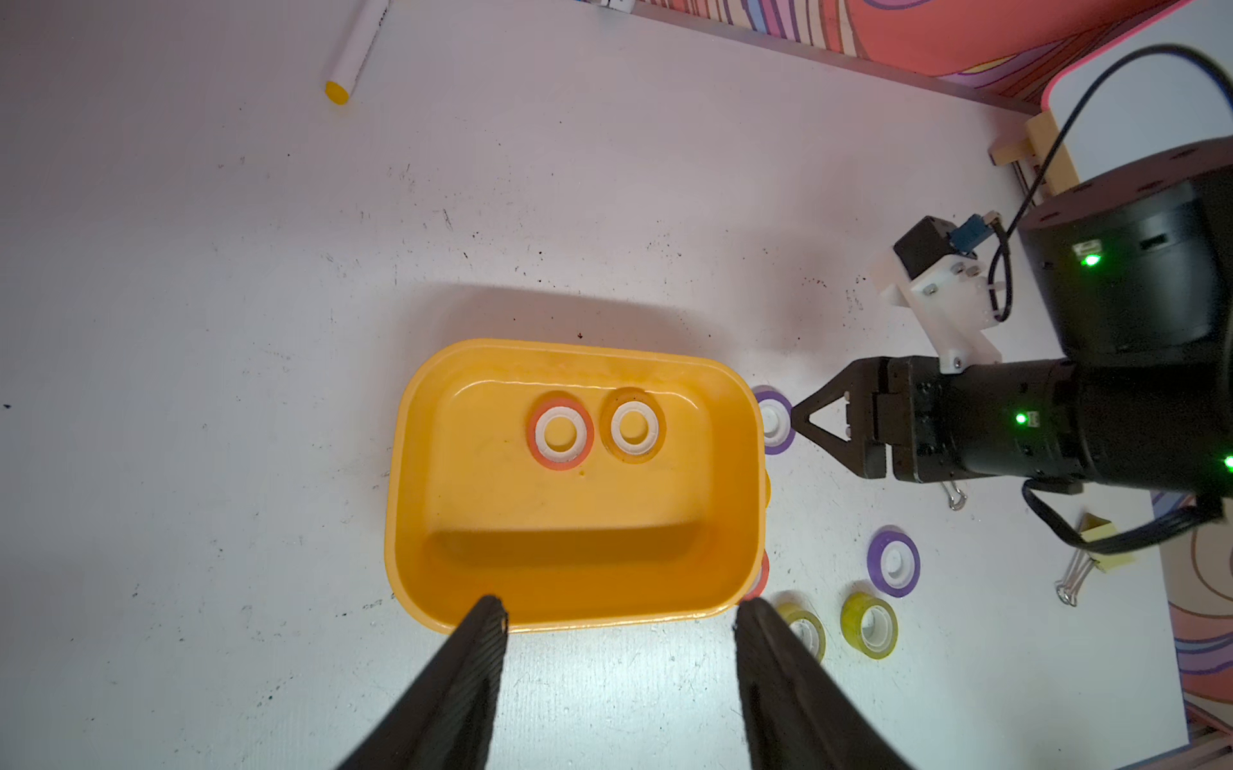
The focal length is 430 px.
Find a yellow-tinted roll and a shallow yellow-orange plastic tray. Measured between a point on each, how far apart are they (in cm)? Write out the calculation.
Yellow-tinted roll: pixel (867, 618), depth ≈ 37.8 cm
Shallow yellow-orange plastic tray: pixel (610, 541), depth ≈ 33.9 cm
Offset in the image plane ≈ 23.8 cm
Depth offset = 37.8 - 33.9 = 3.9 cm
Distance = sqrt(offset in the image plane^2 + depth offset^2) = sqrt(23.8^2 + 3.9^2) = 24.1 cm
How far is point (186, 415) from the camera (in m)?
0.277
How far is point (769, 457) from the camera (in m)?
0.384
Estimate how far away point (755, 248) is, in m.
0.408
